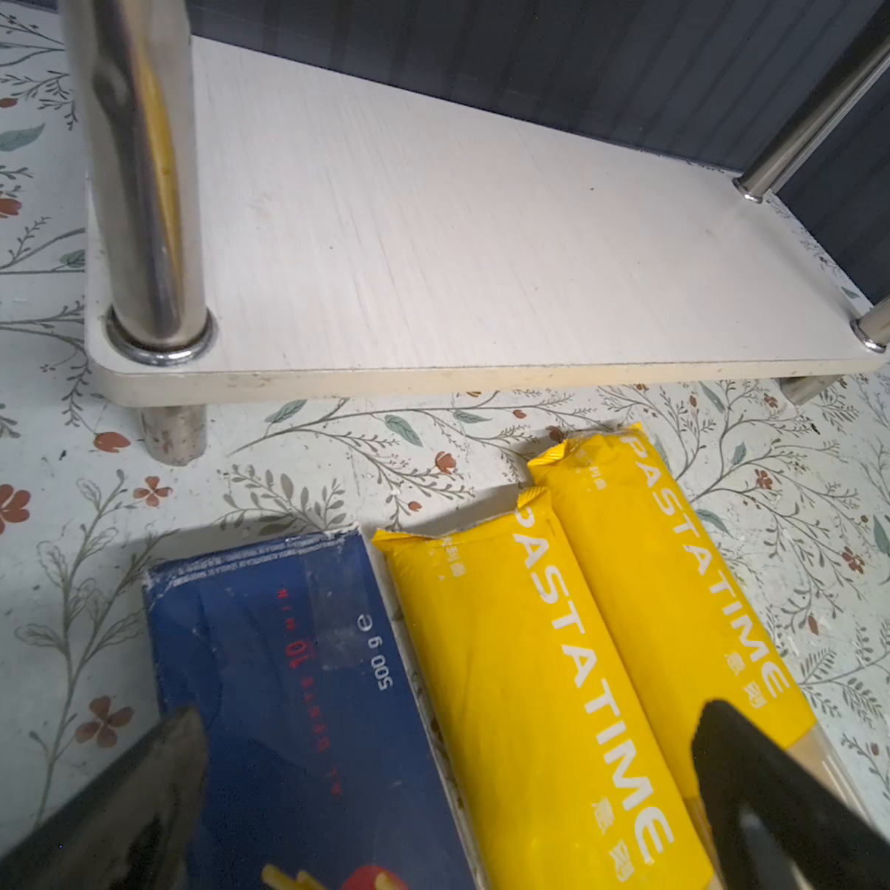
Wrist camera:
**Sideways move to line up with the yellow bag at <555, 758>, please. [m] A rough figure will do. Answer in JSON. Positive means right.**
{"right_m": 0.04}

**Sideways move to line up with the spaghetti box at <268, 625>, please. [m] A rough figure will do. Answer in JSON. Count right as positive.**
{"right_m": -0.05}

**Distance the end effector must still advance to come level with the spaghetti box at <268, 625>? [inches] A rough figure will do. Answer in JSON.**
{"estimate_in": 2}

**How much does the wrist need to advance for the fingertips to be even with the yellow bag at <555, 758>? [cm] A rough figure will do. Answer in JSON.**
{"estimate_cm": 5}

